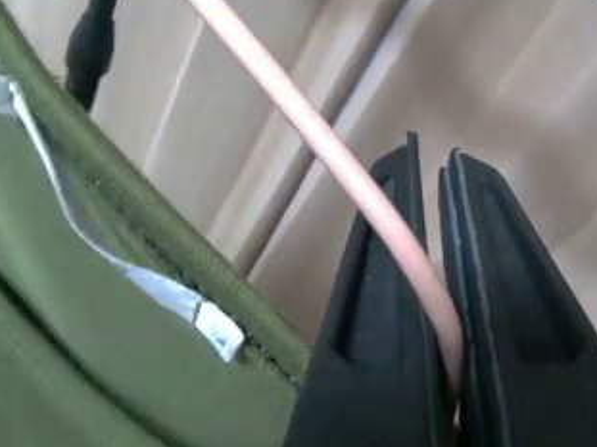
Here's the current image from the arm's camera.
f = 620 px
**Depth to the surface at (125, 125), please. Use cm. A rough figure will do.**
About 88 centimetres.

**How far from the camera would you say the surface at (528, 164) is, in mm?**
That's 522 millimetres.

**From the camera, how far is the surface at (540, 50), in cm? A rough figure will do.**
It's 47 centimetres away.

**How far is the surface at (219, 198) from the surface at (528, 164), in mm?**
I get 418 millimetres.

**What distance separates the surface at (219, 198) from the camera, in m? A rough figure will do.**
Looks like 0.81 metres.

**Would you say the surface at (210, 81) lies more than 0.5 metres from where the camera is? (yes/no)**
Yes.

